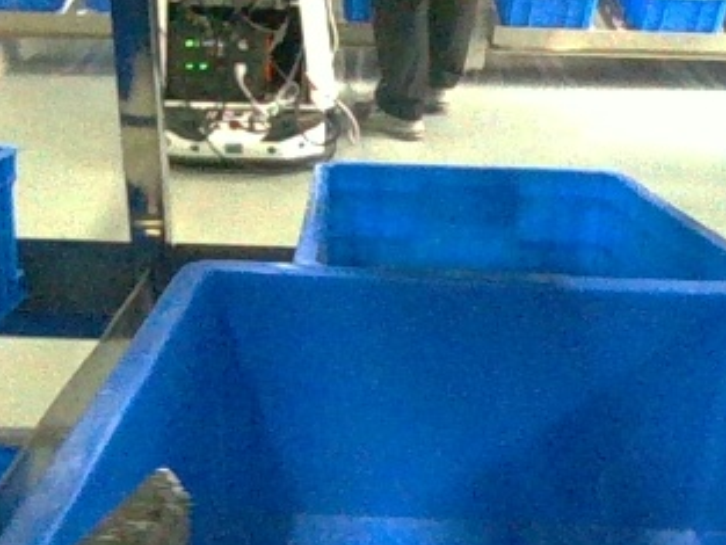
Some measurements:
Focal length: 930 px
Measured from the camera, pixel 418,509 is 24.0 in away.
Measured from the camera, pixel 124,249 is 40.1 in away.
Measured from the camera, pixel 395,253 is 39.6 in away.
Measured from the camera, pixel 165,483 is 4.0 in away.
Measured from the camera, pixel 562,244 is 40.4 in away.
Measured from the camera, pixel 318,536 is 23.0 in away.
